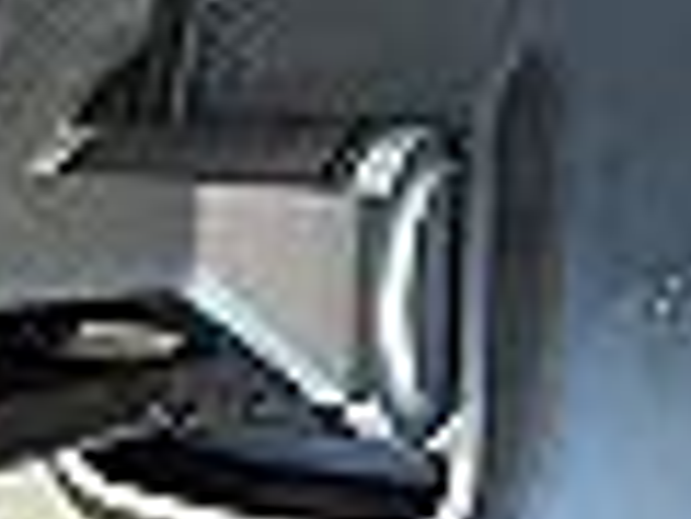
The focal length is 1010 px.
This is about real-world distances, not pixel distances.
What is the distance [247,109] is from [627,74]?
197 millimetres

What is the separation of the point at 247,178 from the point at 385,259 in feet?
0.23

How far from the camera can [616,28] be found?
417mm

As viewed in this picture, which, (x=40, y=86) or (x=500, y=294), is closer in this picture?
(x=500, y=294)

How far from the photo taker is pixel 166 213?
0.909 feet

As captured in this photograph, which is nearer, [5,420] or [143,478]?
[5,420]

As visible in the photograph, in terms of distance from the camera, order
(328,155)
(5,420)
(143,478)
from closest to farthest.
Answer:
(5,420), (328,155), (143,478)

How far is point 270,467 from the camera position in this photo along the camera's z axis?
0.50m

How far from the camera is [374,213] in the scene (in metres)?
0.35

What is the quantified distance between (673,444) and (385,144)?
16.4cm

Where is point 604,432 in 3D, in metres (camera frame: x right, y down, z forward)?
(0.106, 0.070, 0.405)

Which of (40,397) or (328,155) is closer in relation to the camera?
(40,397)

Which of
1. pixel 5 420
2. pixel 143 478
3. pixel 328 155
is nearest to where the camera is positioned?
pixel 5 420

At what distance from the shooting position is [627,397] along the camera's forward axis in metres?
0.40

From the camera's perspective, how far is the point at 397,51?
48.8 cm

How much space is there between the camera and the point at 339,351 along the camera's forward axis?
344 mm

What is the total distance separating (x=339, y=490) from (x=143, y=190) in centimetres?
25.1

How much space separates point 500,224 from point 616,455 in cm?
10.7

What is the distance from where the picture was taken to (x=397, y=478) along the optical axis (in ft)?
1.56

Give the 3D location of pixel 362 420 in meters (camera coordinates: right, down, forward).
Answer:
(0.007, 0.060, 0.375)

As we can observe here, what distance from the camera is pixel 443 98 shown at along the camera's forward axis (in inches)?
18.61

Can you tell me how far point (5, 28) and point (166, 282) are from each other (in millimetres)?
343

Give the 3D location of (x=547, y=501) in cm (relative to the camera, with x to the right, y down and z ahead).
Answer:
(8.4, 10.0, 41.2)
